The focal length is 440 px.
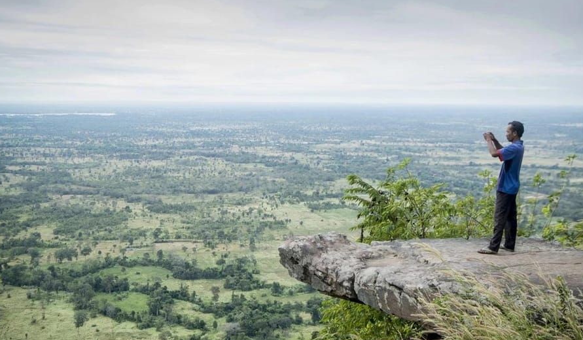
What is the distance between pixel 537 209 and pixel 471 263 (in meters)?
57.5

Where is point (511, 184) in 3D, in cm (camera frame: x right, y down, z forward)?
(428, 29, 857)

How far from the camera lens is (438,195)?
1154 cm

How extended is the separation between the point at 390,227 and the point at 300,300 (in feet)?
158

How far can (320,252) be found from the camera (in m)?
9.57

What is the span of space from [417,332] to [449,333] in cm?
192

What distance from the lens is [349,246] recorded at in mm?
9777

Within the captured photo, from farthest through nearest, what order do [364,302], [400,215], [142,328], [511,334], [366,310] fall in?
[142,328] > [400,215] > [366,310] > [364,302] > [511,334]

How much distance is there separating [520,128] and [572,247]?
140 inches

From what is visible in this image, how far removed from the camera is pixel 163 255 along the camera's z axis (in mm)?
78045

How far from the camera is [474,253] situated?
8.92 metres

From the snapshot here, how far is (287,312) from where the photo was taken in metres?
52.9

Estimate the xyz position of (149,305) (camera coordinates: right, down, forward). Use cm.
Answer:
(-1836, 1758, 5776)

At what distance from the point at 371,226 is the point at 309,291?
5334cm

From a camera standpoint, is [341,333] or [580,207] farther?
[580,207]

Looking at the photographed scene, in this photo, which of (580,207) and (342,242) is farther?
(580,207)

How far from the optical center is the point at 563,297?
5.40m

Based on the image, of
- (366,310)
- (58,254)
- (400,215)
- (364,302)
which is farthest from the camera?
(58,254)

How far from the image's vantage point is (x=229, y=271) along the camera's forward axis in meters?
69.6

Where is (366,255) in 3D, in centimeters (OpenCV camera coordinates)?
(156, 180, 926)

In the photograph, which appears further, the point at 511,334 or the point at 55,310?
the point at 55,310

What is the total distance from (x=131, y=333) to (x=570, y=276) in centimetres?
5257

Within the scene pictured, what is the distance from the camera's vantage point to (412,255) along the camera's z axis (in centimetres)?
901
